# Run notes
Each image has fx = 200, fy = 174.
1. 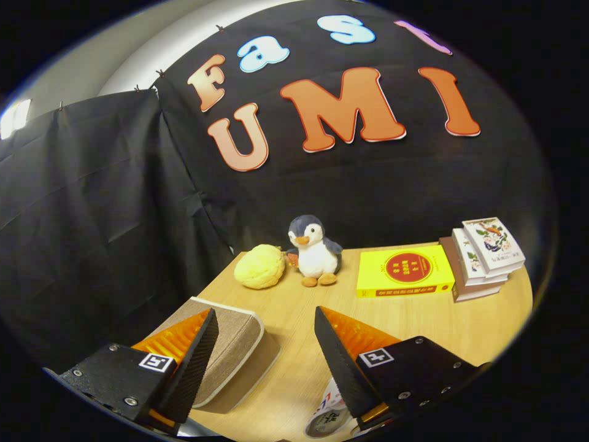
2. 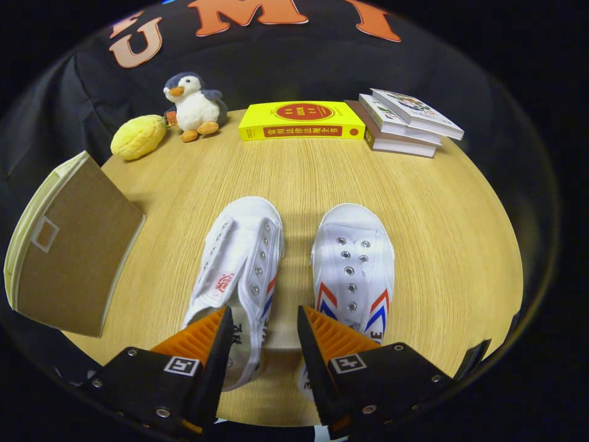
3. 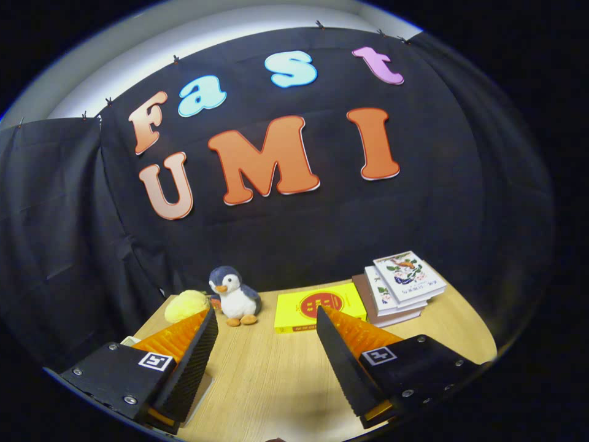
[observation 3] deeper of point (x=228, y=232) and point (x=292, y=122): point (x=228, y=232)
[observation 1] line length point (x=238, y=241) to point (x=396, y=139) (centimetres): 97.2
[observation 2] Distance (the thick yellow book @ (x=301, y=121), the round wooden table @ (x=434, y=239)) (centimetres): 34.4
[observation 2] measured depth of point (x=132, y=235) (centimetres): 24.5
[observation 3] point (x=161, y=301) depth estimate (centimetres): 91.0
